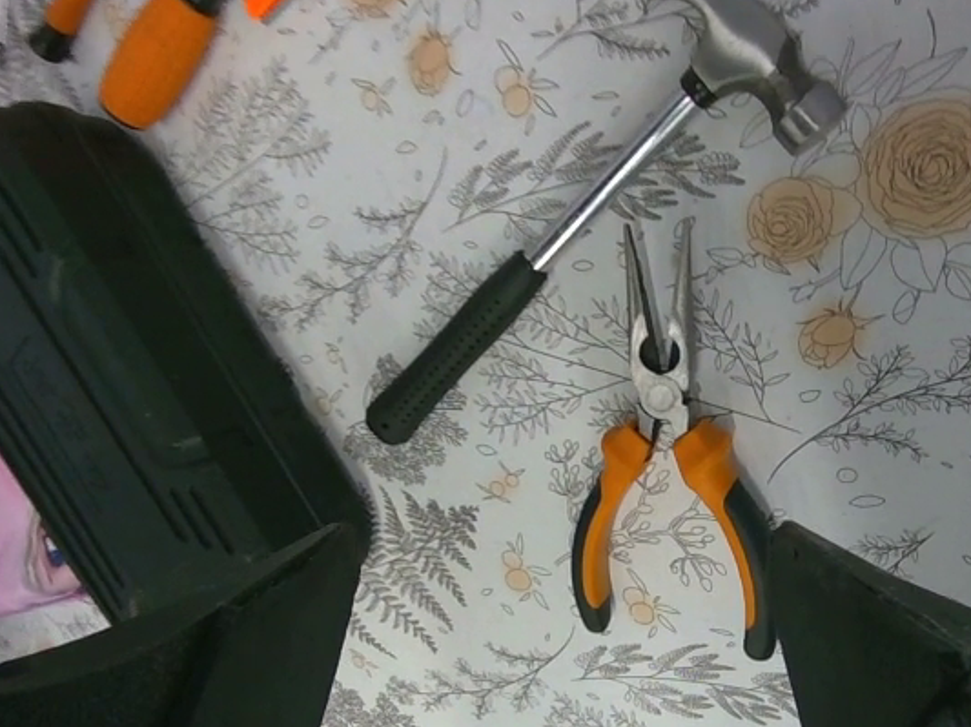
Q1. Would packing the black dotted tool handle away shrink the tally of items right of the gripper in the camera's view?
A1. No

Q2. Which sideways direction, right or left, would bring the gripper nearer to the black dotted tool handle as the camera sees it?
A2. Left

